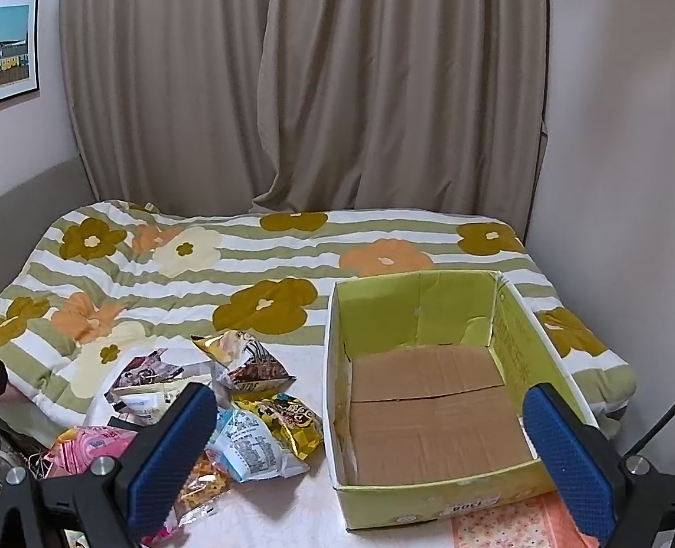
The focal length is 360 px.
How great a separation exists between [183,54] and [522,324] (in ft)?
5.33

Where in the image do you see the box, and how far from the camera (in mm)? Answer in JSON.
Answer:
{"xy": [426, 495], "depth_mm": 257}

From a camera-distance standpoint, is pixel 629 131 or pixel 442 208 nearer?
pixel 629 131

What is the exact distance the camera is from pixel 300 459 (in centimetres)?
36.4

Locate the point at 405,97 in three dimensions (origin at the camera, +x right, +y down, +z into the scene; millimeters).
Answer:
(262, -718, 1326)

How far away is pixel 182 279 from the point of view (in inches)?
44.26

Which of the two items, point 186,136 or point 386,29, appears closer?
point 386,29

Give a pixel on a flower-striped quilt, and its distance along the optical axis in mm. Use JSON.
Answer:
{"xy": [261, 265], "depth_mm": 1177}

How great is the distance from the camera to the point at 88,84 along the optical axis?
4.195ft

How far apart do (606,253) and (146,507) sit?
46.37 inches

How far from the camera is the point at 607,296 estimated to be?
33.99 inches

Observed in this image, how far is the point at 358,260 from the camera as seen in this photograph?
45.76 inches

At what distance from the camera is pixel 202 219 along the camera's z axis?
150.2 centimetres

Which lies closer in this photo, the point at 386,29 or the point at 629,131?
the point at 629,131

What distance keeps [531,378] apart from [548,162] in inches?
45.90

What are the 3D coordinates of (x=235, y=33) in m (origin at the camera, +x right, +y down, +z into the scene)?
(-0.445, -1.000, 1.233)

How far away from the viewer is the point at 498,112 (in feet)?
4.18

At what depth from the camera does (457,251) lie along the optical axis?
1172 millimetres

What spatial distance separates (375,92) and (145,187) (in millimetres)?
1228
